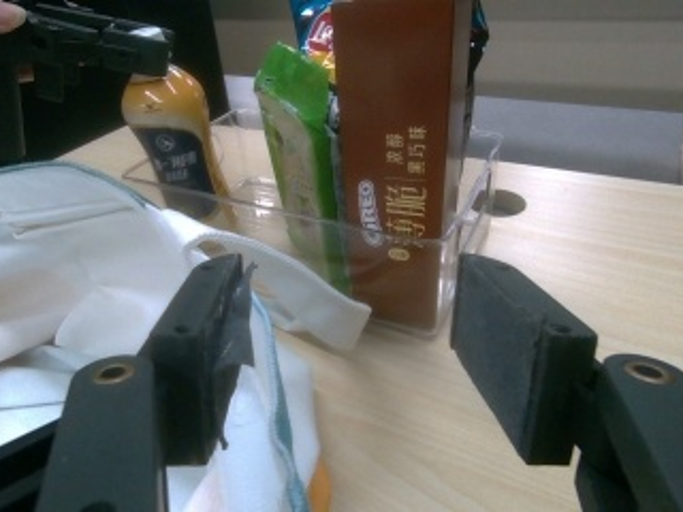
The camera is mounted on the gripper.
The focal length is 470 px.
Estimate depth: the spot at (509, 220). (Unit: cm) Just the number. 40.6
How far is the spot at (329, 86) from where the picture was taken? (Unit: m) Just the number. 0.246
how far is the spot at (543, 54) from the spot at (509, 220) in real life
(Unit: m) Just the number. 1.226
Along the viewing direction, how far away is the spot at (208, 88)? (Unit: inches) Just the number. 57.1
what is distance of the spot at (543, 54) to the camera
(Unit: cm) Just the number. 140.0
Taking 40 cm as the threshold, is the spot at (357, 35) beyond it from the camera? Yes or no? No.
